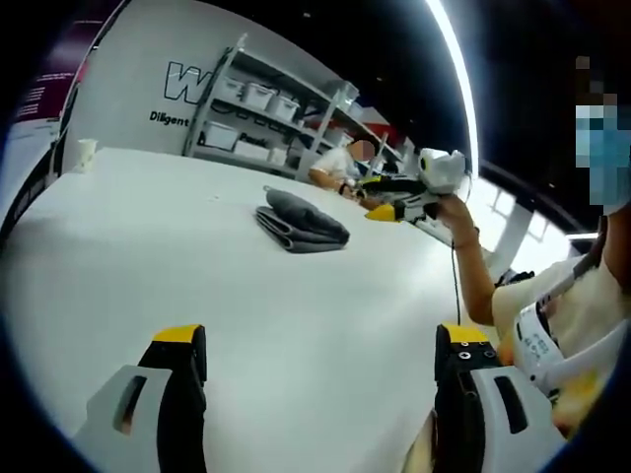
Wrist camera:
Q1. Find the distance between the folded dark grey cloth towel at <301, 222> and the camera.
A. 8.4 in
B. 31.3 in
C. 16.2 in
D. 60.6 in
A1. C.

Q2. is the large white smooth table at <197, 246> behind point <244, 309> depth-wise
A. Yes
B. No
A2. A.

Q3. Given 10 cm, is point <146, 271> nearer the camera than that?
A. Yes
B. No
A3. B.

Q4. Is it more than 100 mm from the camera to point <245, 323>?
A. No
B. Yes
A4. B.

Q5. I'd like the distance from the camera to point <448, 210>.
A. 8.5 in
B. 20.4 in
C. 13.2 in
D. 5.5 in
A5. C.

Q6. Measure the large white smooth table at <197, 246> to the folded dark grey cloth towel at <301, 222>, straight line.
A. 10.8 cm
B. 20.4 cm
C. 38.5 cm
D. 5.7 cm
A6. B.

